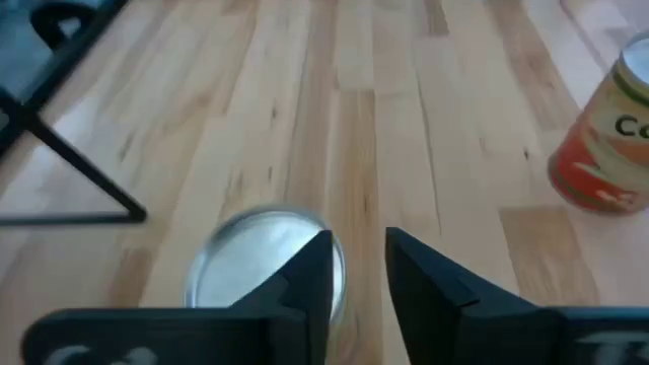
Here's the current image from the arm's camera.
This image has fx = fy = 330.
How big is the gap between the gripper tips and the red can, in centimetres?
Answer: 19.3 centimetres
